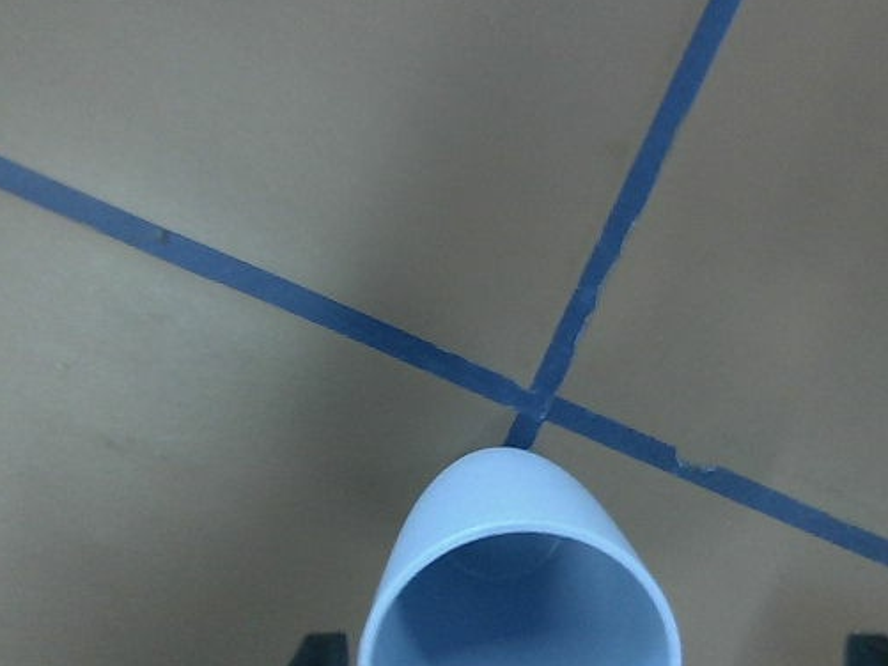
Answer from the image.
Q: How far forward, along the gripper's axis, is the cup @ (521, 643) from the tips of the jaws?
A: That'd be 11.9 cm.
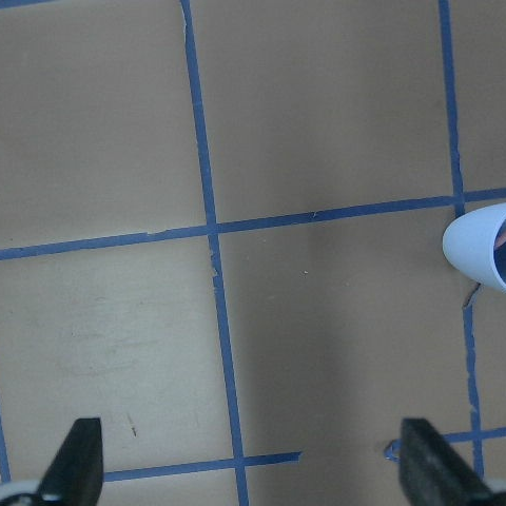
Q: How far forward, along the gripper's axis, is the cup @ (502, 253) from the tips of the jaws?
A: That'd be 31.1 cm.
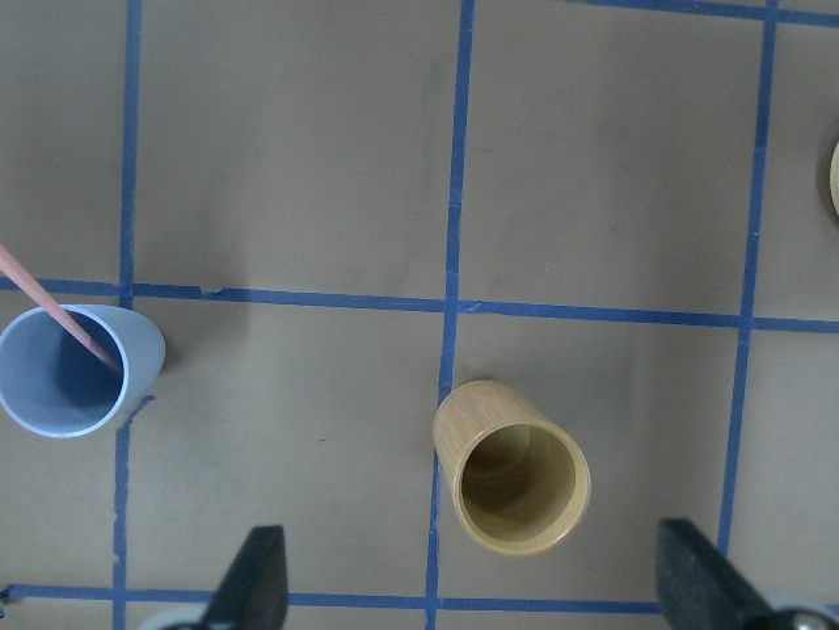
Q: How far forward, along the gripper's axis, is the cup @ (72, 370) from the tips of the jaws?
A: That'd be 27.5 cm.
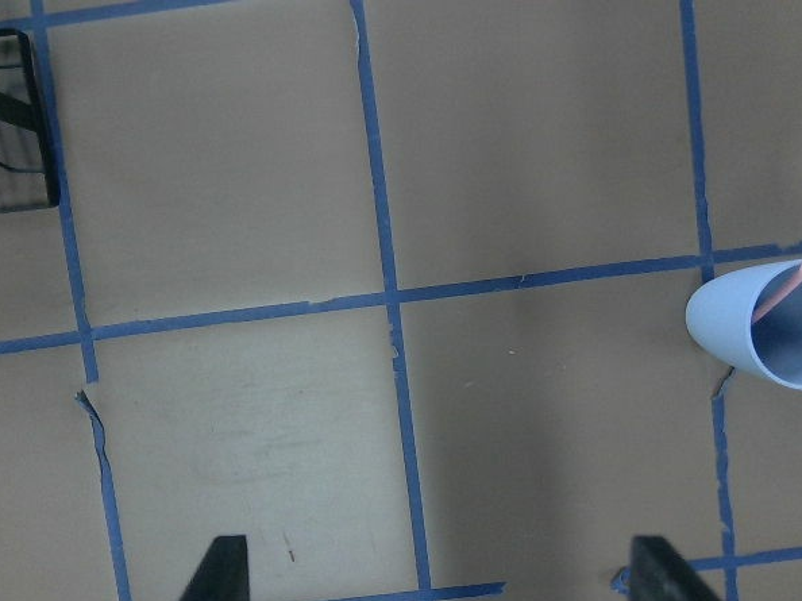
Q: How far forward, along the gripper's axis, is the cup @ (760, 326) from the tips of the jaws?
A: That'd be 31.5 cm.
